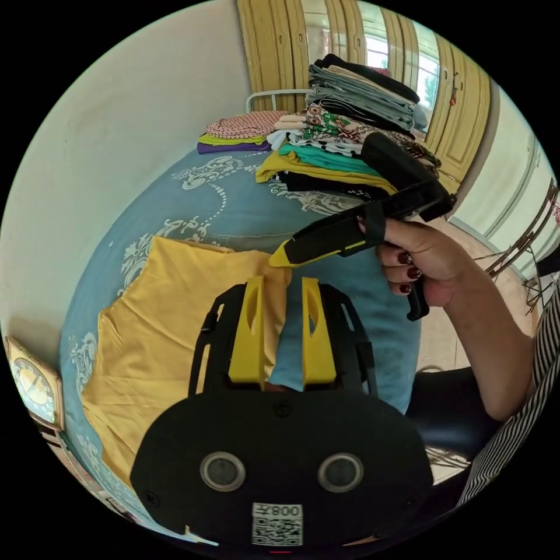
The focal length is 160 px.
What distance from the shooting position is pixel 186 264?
0.942ft

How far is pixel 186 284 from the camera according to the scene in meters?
0.274

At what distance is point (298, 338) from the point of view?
0.222m

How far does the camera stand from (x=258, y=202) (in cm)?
38.0

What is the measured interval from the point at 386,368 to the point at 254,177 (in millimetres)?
572

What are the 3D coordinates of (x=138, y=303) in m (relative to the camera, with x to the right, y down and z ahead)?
(-0.295, 0.038, 0.259)

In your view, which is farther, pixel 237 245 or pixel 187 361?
pixel 237 245

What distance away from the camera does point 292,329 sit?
0.227 m

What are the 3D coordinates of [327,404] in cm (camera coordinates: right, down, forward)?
(1.6, 4.2, 4.7)

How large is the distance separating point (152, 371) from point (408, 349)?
1.350 feet

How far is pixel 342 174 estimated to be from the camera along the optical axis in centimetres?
32.0

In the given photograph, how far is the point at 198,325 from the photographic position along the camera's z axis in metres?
0.239

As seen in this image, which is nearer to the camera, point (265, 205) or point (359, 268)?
point (359, 268)

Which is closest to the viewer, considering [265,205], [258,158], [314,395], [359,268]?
[314,395]

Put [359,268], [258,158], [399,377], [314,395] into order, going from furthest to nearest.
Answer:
[258,158], [359,268], [399,377], [314,395]

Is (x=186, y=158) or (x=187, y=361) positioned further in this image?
(x=186, y=158)

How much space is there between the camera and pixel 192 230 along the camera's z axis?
34.9 cm

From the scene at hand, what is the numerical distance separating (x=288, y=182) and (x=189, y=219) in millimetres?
281

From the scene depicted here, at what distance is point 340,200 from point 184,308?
419 millimetres

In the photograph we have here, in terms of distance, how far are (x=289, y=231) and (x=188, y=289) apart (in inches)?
8.81

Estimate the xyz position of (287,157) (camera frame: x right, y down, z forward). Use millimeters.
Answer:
(13, -331, 353)

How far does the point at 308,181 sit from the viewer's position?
14.48 inches

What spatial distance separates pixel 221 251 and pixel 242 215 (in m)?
0.133
